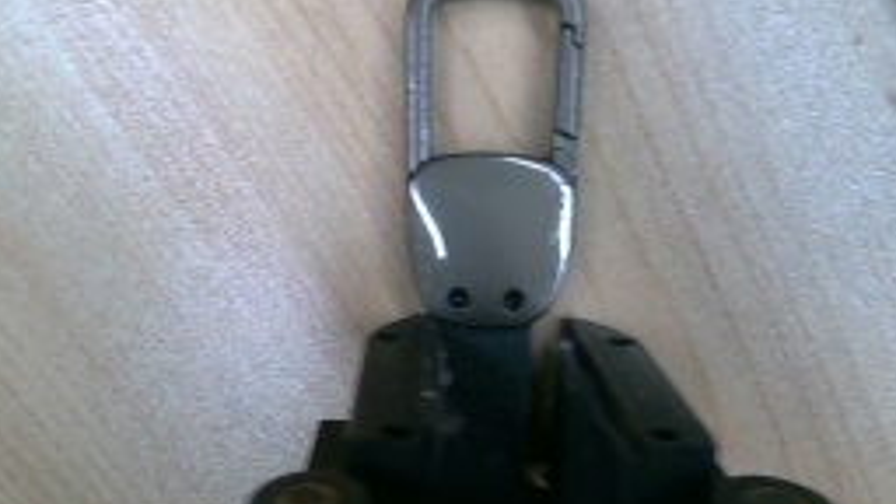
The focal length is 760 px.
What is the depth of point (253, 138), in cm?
9.8
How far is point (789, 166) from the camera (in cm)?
9.8
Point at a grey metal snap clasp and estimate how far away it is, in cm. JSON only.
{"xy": [491, 215], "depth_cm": 8.2}
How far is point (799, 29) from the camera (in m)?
0.093
